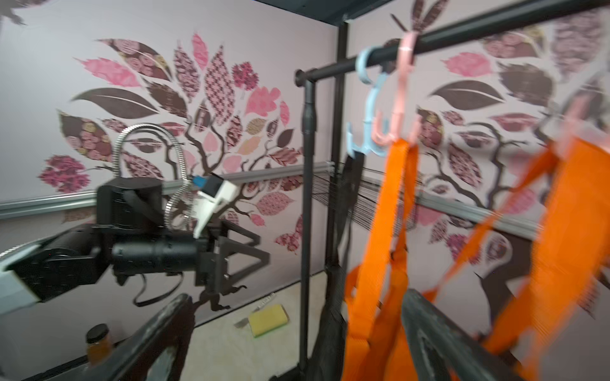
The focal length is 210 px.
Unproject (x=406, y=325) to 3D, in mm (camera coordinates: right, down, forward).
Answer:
(48, 58, 94)

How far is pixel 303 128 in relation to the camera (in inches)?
16.27

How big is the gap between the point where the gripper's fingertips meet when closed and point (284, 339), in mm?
695

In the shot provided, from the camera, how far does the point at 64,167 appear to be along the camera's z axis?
1.630 feet

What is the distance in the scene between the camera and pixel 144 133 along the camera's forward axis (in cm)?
56.4

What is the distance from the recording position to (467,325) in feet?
1.967

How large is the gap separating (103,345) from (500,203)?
1045 millimetres

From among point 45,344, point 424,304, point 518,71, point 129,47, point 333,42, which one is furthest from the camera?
point 333,42

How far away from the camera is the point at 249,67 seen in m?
0.673

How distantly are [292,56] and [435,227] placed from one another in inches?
27.38

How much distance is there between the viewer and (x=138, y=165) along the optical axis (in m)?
0.571

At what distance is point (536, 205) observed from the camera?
18.20 inches

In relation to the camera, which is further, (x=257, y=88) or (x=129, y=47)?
(x=257, y=88)

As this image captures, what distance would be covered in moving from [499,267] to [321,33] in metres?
0.858

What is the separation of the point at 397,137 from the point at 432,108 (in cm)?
45.9

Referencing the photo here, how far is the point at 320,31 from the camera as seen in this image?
0.776 m

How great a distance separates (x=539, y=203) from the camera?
0.457 m

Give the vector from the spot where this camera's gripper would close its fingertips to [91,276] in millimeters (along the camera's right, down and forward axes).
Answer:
(-253, 57, 167)

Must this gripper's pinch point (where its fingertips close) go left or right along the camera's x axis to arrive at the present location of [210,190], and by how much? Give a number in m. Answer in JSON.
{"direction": "left", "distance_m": 0.130}

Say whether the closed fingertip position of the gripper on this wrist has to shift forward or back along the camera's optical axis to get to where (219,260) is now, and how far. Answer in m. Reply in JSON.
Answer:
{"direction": "forward", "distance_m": 0.200}

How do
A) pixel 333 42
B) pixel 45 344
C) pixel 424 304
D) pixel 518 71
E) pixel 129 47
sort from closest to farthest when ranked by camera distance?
pixel 424 304 < pixel 518 71 < pixel 129 47 < pixel 45 344 < pixel 333 42

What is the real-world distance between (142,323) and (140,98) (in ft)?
2.086

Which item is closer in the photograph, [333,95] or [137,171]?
[137,171]

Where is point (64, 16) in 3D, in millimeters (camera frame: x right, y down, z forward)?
(-493, -327, 449)

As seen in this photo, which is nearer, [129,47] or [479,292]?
[129,47]

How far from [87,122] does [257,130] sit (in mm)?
426

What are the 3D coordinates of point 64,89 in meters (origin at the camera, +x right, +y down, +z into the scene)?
(-0.514, -0.194, 0.471)
